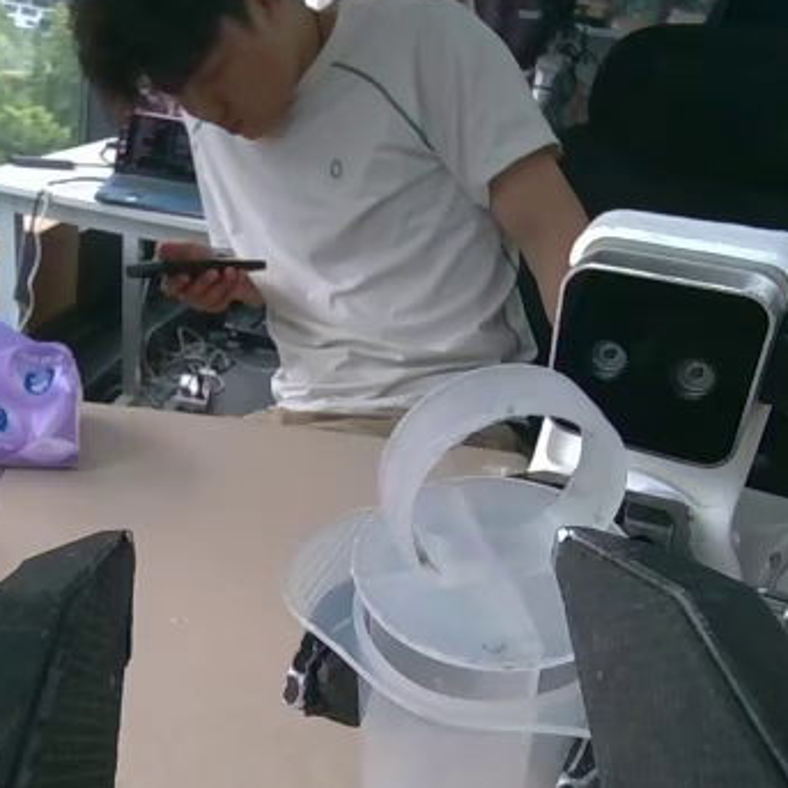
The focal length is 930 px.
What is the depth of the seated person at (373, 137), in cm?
100.3
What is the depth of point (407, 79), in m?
0.917
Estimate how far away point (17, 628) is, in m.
0.077
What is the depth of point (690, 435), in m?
0.185
